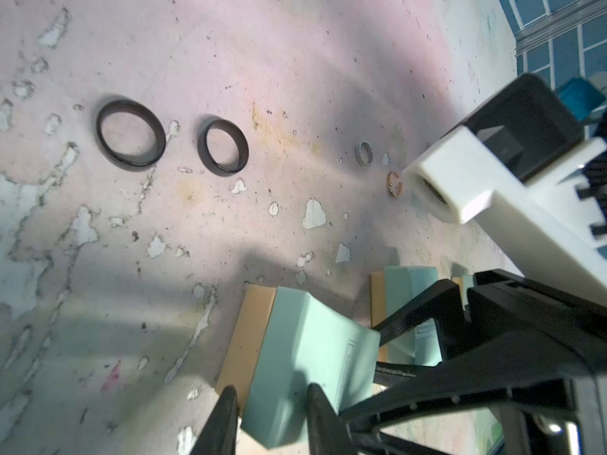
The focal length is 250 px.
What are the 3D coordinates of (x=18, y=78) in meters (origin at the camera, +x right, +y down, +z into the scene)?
(-0.090, -0.044, 0.072)

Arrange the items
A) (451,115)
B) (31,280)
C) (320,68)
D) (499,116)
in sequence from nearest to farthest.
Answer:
(31,280) < (499,116) < (320,68) < (451,115)

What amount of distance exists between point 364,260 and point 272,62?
0.133 metres

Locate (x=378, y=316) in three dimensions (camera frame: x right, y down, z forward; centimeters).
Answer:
(5.2, 6.1, 18.7)

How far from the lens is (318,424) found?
71mm

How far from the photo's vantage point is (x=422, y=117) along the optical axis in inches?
11.04

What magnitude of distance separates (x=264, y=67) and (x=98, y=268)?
0.123 meters

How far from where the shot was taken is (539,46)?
0.651 metres

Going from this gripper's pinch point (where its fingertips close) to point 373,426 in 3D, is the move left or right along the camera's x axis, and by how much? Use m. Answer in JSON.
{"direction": "right", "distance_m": 0.039}

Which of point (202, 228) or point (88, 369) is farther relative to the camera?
point (202, 228)

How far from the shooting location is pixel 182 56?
11.0 centimetres

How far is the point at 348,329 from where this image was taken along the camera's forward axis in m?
0.110

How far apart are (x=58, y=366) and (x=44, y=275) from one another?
0.028 meters

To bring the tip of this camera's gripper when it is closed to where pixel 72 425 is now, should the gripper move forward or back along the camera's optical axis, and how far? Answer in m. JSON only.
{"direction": "back", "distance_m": 0.020}

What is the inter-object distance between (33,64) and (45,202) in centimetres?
4.2

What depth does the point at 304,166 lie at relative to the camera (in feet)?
0.515

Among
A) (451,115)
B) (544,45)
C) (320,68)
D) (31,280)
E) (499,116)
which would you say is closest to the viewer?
(31,280)

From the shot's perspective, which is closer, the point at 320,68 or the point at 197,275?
the point at 197,275

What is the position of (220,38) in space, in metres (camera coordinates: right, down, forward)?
(-0.041, -0.085, 0.125)

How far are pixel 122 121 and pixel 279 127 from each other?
78 mm

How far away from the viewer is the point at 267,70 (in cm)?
14.3

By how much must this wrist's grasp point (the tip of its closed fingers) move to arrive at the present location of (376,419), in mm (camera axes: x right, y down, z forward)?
(39, 13, 7)

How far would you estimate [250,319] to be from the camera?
0.108m

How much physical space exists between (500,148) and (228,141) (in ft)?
0.354

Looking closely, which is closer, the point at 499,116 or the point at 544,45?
the point at 499,116

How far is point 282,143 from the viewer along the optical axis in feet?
0.479

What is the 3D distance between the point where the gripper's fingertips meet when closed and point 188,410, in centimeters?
3.9
